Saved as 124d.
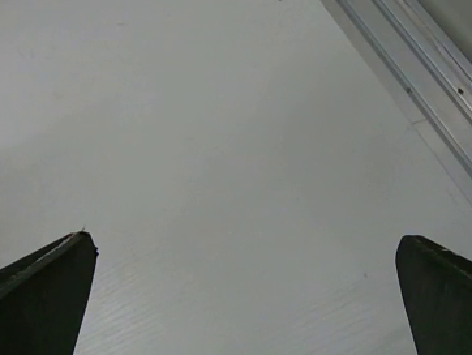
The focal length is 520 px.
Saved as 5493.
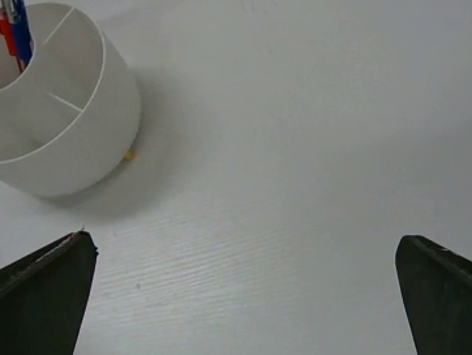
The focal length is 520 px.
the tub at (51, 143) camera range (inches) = 14
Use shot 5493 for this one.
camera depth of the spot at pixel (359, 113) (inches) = 16
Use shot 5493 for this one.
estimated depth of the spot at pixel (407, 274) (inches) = 5
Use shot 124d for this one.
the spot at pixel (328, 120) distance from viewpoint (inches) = 17
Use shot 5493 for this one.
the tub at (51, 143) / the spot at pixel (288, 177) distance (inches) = 7
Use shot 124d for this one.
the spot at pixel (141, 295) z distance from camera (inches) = 15
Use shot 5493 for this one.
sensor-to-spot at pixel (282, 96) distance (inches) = 17
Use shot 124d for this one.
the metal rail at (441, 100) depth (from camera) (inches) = 18
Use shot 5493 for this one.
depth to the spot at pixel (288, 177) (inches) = 16
